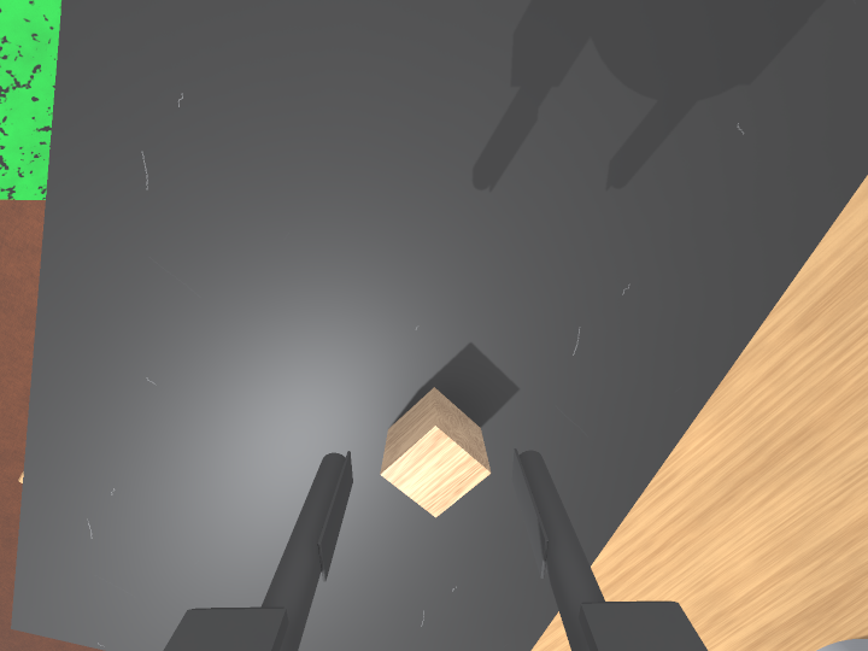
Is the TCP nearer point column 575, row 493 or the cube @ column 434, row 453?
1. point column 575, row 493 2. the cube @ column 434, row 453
2
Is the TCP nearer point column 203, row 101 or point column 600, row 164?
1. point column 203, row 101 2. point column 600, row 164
2
